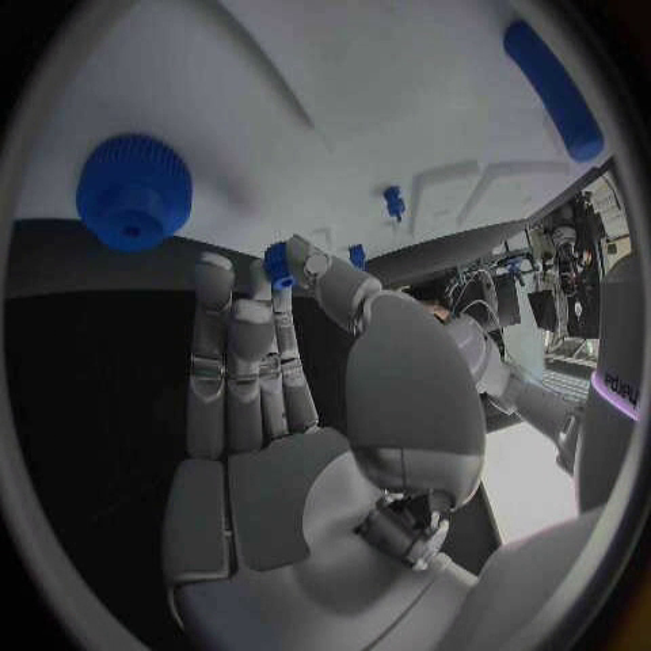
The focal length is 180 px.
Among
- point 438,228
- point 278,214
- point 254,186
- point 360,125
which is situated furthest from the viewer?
point 438,228

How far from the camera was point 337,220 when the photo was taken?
0.156 metres

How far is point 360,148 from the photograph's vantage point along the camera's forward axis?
0.082 metres

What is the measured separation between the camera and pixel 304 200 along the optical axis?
0.119 metres

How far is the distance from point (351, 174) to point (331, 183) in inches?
0.57

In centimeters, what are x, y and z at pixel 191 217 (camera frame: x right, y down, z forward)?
(-8.6, -5.7, 9.6)

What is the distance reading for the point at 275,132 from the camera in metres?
0.064

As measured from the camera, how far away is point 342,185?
111 millimetres

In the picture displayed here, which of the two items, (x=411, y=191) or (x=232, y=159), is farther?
(x=411, y=191)

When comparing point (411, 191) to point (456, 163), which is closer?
point (456, 163)

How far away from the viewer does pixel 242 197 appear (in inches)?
3.86

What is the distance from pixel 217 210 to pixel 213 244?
1.89 inches

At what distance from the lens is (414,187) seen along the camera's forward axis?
12.0cm

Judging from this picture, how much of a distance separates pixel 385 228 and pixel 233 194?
162mm

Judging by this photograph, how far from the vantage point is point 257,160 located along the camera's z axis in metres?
0.076

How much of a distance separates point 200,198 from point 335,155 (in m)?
0.082

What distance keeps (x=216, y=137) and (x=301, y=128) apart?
3.8 cm

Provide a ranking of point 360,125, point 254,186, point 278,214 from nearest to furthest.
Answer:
point 360,125 < point 254,186 < point 278,214

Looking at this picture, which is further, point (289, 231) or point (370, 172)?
point (289, 231)

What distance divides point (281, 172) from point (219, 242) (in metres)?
0.081

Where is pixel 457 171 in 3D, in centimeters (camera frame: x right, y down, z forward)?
(10.3, -9.2, 9.5)

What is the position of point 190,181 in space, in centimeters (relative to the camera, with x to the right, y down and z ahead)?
(-6.2, -5.5, 6.4)

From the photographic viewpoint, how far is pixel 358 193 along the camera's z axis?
0.403ft
